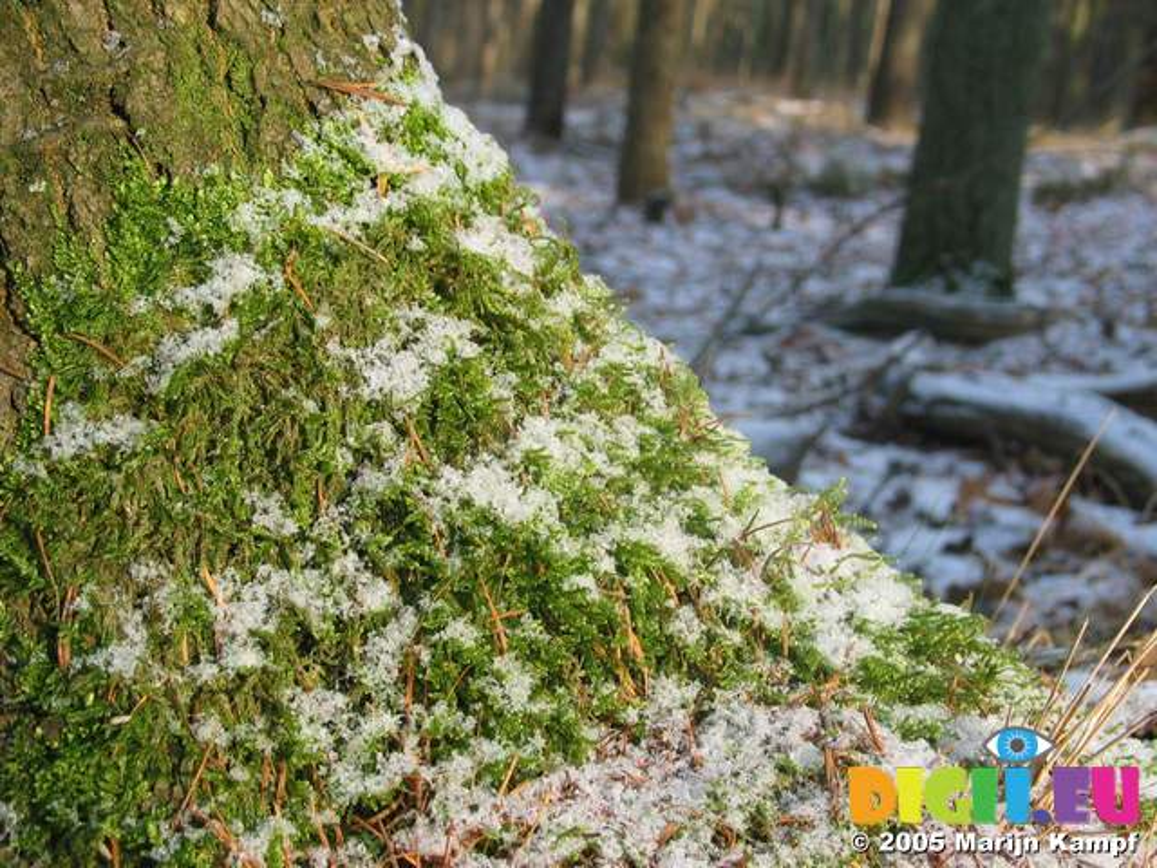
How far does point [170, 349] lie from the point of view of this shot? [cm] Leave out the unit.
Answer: 120.9
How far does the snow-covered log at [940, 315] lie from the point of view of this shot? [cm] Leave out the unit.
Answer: 432.5
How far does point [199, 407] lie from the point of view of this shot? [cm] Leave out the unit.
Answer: 120.8
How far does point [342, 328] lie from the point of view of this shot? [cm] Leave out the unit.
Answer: 126.2
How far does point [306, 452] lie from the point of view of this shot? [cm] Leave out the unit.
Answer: 122.4
